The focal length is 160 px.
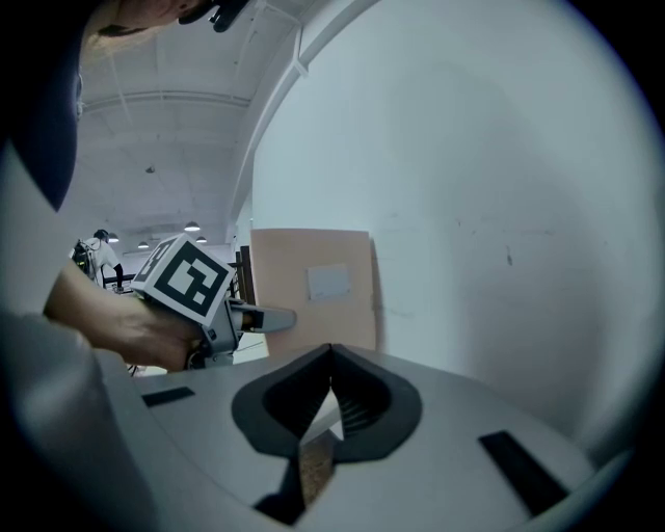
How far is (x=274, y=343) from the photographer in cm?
21.1

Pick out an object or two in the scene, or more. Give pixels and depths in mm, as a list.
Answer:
- box [313,292]: 251 mm

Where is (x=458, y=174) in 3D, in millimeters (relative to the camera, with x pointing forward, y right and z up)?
(203, 213, 154)

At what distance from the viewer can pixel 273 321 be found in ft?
0.60

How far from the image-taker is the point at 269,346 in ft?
0.68

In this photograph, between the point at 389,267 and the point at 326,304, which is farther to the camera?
the point at 389,267

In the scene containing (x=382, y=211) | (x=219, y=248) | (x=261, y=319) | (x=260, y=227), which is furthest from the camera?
(x=219, y=248)

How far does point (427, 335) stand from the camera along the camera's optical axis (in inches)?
10.55

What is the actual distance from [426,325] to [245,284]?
2763 millimetres

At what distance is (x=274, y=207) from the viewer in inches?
34.35

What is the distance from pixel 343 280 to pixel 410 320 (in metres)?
0.17

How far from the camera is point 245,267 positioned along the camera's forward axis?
2427 mm

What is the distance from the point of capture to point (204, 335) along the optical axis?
114mm

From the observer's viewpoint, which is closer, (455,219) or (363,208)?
(455,219)

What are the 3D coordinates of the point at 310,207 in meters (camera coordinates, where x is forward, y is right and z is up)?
(0.564, -0.092, 0.213)

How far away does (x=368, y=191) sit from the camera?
0.36 meters

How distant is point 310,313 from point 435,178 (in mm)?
328

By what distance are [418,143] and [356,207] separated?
0.20 meters
